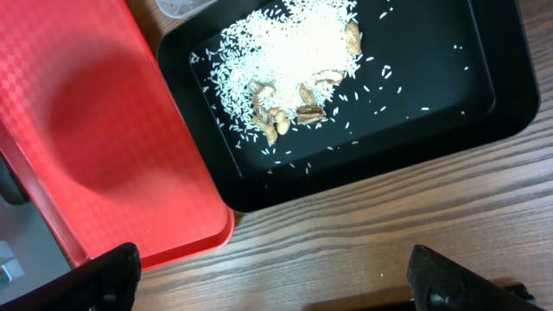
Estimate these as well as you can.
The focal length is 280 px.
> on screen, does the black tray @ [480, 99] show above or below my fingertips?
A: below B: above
B
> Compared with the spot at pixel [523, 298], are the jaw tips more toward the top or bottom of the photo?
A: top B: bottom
A
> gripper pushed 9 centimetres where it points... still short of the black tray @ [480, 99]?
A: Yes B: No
A
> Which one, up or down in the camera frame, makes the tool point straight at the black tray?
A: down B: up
B
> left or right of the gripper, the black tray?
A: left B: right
B
